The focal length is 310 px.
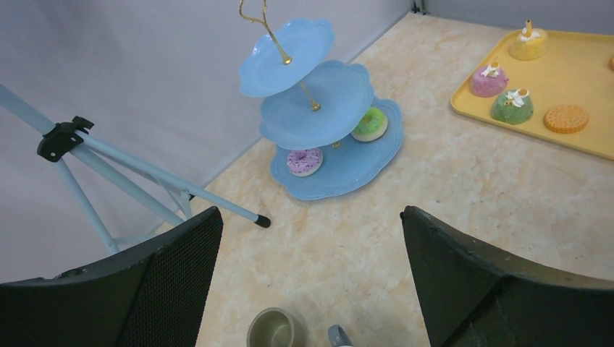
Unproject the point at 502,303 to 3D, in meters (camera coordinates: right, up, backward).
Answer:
(0.044, -0.030, -0.071)

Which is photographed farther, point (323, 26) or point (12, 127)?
point (12, 127)

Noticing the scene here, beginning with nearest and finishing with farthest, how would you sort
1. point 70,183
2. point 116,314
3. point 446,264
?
point 116,314, point 446,264, point 70,183

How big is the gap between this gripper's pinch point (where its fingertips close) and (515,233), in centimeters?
35.3

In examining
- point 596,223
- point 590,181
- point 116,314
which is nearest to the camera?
point 116,314

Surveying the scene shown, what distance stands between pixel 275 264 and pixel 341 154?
22.8cm

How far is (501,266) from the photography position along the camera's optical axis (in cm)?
7.8

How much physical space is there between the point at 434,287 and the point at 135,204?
69.7 centimetres

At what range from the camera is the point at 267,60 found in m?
0.468

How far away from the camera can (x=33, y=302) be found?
0.049 m

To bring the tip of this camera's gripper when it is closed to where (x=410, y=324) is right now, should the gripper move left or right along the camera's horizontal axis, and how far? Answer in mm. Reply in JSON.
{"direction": "right", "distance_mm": 119}

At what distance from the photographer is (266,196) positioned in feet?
1.971

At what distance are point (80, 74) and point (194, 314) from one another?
564mm

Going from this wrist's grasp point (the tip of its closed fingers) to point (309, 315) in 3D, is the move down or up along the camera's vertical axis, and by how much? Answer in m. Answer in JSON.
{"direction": "down", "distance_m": 0.178}

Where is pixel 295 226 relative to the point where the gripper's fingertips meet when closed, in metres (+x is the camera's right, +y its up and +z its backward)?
(-0.029, -0.071, -0.383)

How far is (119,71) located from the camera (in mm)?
537

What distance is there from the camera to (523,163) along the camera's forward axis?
434mm

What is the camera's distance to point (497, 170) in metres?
0.446

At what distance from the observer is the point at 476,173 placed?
0.456 m

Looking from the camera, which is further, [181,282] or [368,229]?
[368,229]

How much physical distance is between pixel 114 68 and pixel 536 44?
28.09 inches

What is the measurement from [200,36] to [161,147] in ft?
0.762

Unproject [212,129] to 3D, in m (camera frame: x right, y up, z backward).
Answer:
(-0.216, 0.097, -0.678)

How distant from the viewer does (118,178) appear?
464 millimetres

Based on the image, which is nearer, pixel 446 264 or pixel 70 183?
pixel 446 264

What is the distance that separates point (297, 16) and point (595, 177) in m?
0.580

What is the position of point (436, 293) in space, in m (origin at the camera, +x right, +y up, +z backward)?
(0.044, -0.042, -0.109)
